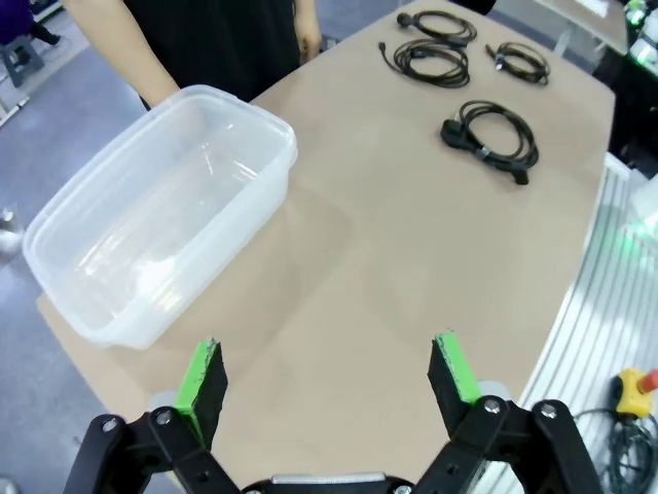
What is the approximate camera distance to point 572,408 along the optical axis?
0.511 meters

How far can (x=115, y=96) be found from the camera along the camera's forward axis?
198.0 cm

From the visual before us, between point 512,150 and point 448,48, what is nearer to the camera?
point 512,150

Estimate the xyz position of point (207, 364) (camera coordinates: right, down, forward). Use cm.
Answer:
(-4.1, 3.8, 11.8)

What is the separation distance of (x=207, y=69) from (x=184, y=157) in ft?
0.621

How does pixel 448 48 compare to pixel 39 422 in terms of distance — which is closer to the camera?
pixel 448 48

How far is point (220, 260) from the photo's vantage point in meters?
0.428

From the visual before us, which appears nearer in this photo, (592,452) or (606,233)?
(592,452)

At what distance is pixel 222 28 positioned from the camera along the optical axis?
533 mm

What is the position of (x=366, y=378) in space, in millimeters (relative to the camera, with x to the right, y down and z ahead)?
(43, 140, 401)

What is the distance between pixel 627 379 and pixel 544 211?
1.153 ft

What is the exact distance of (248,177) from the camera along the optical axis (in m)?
0.519

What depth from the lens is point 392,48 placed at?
70.3 cm

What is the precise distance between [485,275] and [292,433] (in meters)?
0.314

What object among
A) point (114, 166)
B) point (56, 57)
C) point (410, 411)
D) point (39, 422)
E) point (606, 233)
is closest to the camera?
point (410, 411)

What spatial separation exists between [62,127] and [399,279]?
245.3cm

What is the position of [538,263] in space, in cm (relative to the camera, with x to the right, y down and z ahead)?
(30.2, 1.6, 47.5)

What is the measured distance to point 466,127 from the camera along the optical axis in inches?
21.82

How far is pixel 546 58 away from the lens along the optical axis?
0.748 meters

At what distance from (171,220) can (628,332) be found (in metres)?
0.866

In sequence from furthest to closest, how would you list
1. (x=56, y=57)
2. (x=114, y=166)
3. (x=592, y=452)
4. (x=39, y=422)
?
1. (x=56, y=57)
2. (x=39, y=422)
3. (x=592, y=452)
4. (x=114, y=166)

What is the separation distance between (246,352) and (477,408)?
0.354 meters

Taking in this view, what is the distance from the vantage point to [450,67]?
682mm
